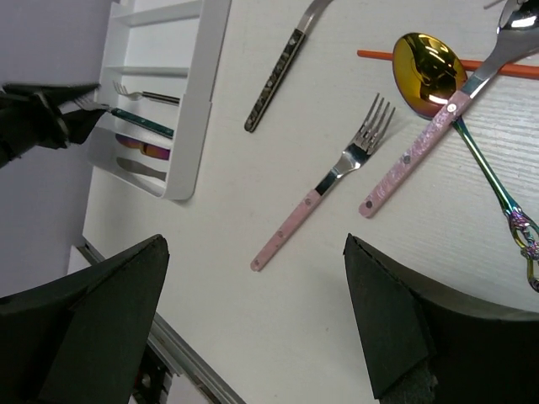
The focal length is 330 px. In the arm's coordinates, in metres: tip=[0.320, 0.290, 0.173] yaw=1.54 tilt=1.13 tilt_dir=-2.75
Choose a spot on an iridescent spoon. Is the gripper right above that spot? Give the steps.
Iridescent spoon: pixel (499, 193)
Where the gripper would land: (390, 240)
Error right in the picture ≈ 0.077 m
Error up in the picture ≈ 0.033 m
Picture right, in the arm's axes = (cos(yaw), sin(yaw)) = (cos(1.54), sin(1.54)) = (0.031, 1.000)
Picture up, in the arm's axes = (-sin(yaw), cos(yaw)) = (-1.000, 0.031)
Move = error right × picture right + error up × picture up = 0.077 × (0.031, 1.000) + 0.033 × (-1.000, 0.031) = (-0.031, 0.078) m
Goal = tip + move = (0.320, 0.290) + (-0.031, 0.078) = (0.289, 0.368) m
Distance to move = √((-0.031)² + 0.078²) = 0.084 m
Lined up (within 0.02 m)? 0.084 ≥ 0.02, so no
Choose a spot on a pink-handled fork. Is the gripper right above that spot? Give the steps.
Pink-handled fork: pixel (328, 181)
Where the gripper would land: (390, 240)
Error right in the picture ≈ -0.053 m
Error up in the picture ≈ 0.054 m
Picture right, in the arm's axes = (cos(yaw), sin(yaw)) = (cos(1.54), sin(1.54)) = (0.031, 1.000)
Picture up, in the arm's axes = (-sin(yaw), cos(yaw)) = (-1.000, 0.031)
Move = error right × picture right + error up × picture up = -0.053 × (0.031, 1.000) + 0.054 × (-1.000, 0.031) = (-0.056, -0.051) m
Goal = tip + move = (0.320, 0.290) + (-0.056, -0.051) = (0.264, 0.239) m
Distance to move = √((-0.056)² + (-0.051)²) = 0.076 m
Lined up (within 0.02 m)? 0.076 ≥ 0.02, so no
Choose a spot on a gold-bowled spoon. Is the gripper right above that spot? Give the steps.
Gold-bowled spoon: pixel (425, 63)
Where the gripper would land: (390, 240)
Error right in the picture ≈ 0.041 m
Error up in the picture ≈ 0.125 m
Picture right, in the arm's axes = (cos(yaw), sin(yaw)) = (cos(1.54), sin(1.54)) = (0.031, 1.000)
Picture up, in the arm's axes = (-sin(yaw), cos(yaw)) = (-1.000, 0.031)
Move = error right × picture right + error up × picture up = 0.041 × (0.031, 1.000) + 0.125 × (-1.000, 0.031) = (-0.124, 0.045) m
Goal = tip + move = (0.320, 0.290) + (-0.124, 0.045) = (0.196, 0.335) m
Distance to move = √((-0.124)² + 0.045²) = 0.132 m
Lined up (within 0.02 m)? 0.132 ≥ 0.02, so no
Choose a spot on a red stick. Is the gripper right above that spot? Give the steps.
Red stick: pixel (520, 71)
Where the gripper would land: (390, 240)
Error right in the picture ≈ 0.092 m
Error up in the picture ≈ 0.112 m
Picture right, in the arm's axes = (cos(yaw), sin(yaw)) = (cos(1.54), sin(1.54)) = (0.031, 1.000)
Picture up, in the arm's axes = (-sin(yaw), cos(yaw)) = (-1.000, 0.031)
Move = error right × picture right + error up × picture up = 0.092 × (0.031, 1.000) + 0.112 × (-1.000, 0.031) = (-0.109, 0.095) m
Goal = tip + move = (0.320, 0.290) + (-0.109, 0.095) = (0.211, 0.385) m
Distance to move = √((-0.109)² + 0.095²) = 0.145 m
Lined up (within 0.02 m)? 0.145 ≥ 0.02, so no
